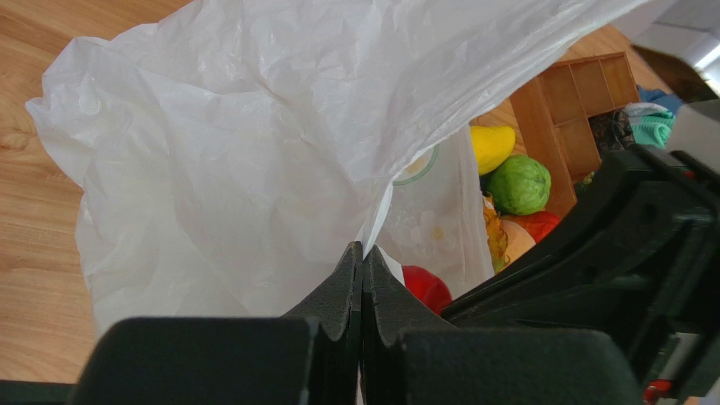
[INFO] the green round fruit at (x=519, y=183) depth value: 16.5 in
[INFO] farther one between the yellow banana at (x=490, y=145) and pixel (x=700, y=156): The yellow banana at (x=490, y=145)
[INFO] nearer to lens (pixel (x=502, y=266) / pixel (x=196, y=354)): Pixel (x=196, y=354)
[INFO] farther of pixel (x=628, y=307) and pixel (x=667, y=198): Pixel (x=628, y=307)
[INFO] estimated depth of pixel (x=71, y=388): 10.7 in
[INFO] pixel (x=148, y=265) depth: 9.9 in
